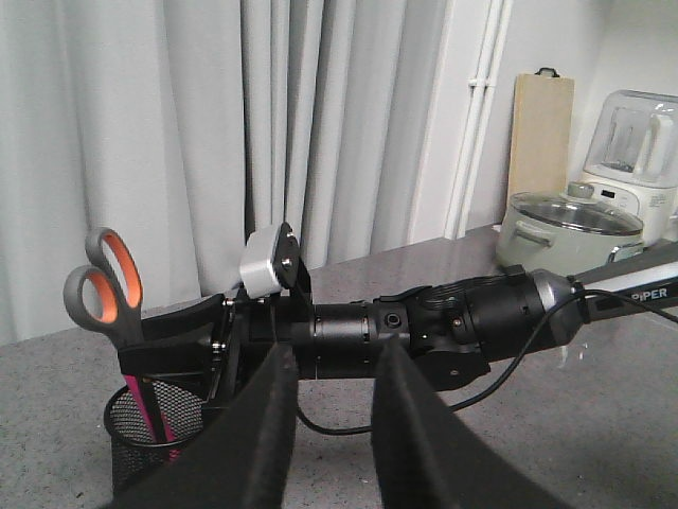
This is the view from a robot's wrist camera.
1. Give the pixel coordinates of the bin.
[143, 425]
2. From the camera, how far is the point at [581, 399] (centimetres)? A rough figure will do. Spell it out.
Sixty-seven centimetres.
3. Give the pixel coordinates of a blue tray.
Blue tray not visible.
